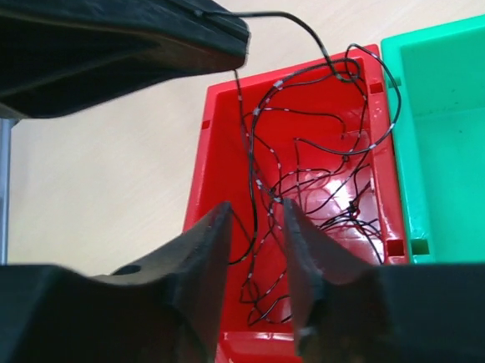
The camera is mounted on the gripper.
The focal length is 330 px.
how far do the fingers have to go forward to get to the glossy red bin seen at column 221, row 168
6.0 cm.
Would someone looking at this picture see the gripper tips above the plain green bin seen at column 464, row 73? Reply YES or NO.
NO.
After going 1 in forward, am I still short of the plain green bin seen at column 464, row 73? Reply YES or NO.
YES.
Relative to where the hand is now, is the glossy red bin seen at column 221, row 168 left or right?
Left.
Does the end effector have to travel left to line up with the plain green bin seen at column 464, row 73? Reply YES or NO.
NO.
